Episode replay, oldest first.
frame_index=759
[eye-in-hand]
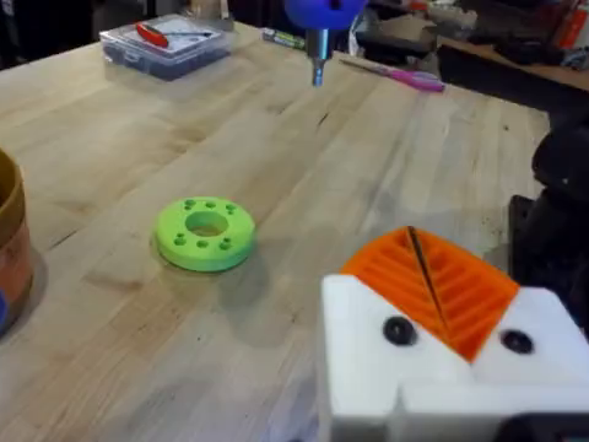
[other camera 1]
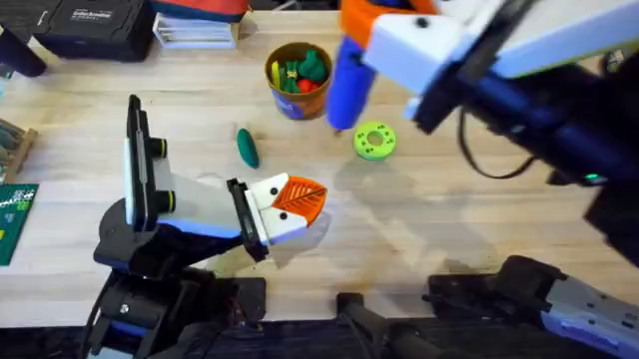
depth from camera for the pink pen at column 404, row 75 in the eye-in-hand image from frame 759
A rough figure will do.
87 cm.
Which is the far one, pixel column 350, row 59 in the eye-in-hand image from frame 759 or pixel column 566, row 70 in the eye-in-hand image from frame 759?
Pixel column 566, row 70 in the eye-in-hand image from frame 759.
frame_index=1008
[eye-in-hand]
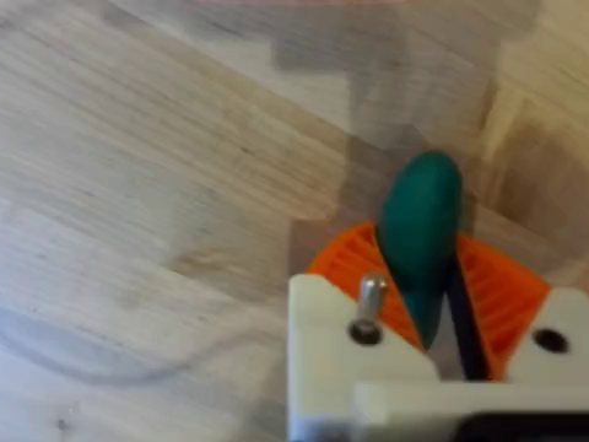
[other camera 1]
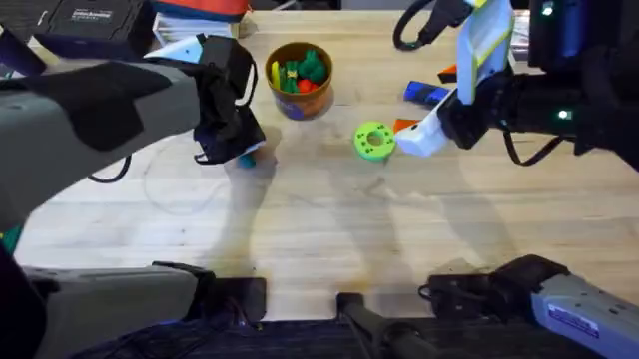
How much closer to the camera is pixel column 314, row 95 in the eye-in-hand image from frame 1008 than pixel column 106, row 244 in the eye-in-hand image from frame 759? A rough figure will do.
21 cm.
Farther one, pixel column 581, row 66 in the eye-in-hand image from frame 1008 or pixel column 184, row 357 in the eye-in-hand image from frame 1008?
Pixel column 184, row 357 in the eye-in-hand image from frame 1008.
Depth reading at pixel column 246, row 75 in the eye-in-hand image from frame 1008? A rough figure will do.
17 cm.
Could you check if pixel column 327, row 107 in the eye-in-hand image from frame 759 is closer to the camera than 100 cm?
Yes.
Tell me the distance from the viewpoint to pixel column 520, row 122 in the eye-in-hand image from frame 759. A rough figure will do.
79 cm.
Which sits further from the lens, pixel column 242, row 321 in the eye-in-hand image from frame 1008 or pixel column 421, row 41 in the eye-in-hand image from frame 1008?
Pixel column 242, row 321 in the eye-in-hand image from frame 1008.
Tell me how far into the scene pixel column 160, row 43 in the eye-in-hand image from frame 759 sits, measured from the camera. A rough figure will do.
69 cm.
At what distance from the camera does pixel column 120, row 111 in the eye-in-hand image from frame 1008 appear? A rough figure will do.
18 cm.
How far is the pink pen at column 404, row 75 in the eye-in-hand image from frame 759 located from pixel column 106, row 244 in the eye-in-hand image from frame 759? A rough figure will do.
68 cm.
